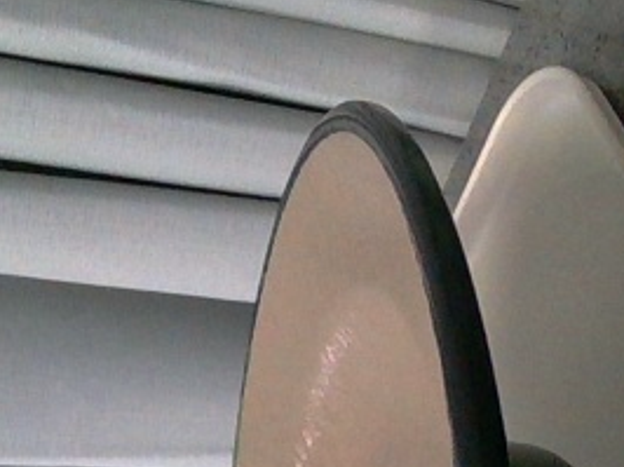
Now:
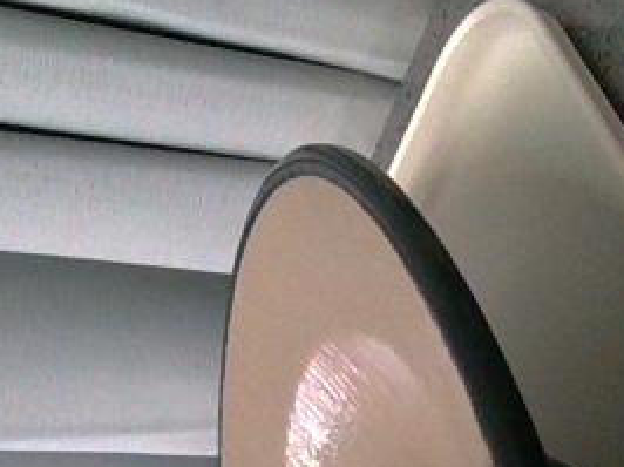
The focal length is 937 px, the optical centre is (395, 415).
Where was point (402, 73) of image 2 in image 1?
[465, 131]
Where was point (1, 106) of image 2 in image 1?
[120, 160]
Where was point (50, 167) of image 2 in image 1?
[157, 213]
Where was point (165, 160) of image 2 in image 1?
[255, 207]
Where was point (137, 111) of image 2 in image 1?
[234, 164]
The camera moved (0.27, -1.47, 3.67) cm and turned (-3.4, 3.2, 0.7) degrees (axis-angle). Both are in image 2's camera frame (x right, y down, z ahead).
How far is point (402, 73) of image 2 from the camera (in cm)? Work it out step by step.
Match in image 1: (465, 131)
Lens distortion: small
Without the rotation = (465, 131) rotated by (3.4, -3.2, -0.7) degrees = (410, 69)
Shift in x = 410 - 402 = 8 px, too small to triangulate
Depth ≈ 30.7 cm
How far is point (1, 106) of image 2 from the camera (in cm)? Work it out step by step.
Match in image 1: (120, 160)
Lens distortion: small
Without the rotation = (120, 160) rotated by (3.4, -3.2, -0.7) degrees = (53, 98)
Shift in x = 53 - 1 = 52 px
Pixels from centre = 53 - 395 = -342 px
Depth = (focal length * move right - pixels from centre * move ahead) / shift = (937 * 0.27 - (-342) * 3.67) / 52 = (252.99 - (-1255.14)) / 52 = 1508.13 / 52 = 29.0 cm
